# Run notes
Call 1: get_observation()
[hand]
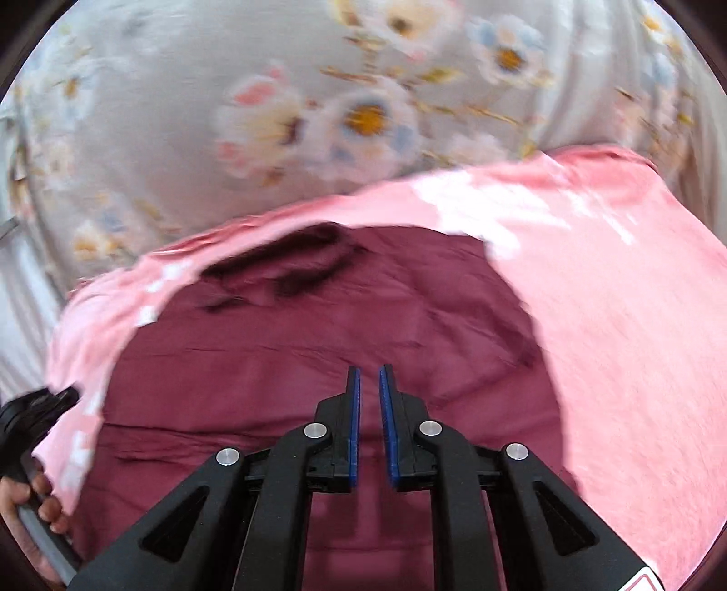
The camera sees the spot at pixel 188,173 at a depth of 16 inches.
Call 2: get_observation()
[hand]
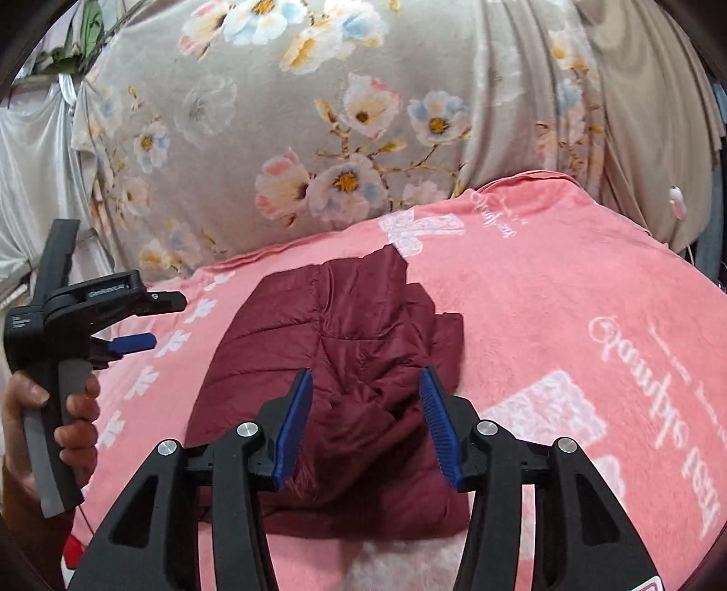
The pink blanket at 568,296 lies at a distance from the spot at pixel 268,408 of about 16 inches.
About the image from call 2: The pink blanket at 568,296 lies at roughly 13 inches from the camera.
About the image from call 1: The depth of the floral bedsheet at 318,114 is 15 inches.
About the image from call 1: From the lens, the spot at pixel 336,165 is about 18 inches away.
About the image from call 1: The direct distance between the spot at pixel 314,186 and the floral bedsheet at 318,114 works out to 6 inches.
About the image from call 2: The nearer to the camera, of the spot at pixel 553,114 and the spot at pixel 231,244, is the spot at pixel 553,114.
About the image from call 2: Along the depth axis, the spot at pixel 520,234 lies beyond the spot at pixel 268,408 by 17 inches.
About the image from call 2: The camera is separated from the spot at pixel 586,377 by 9 inches.
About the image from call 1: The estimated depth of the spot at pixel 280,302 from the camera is 12 inches.
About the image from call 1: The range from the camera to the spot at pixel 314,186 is 19 inches.
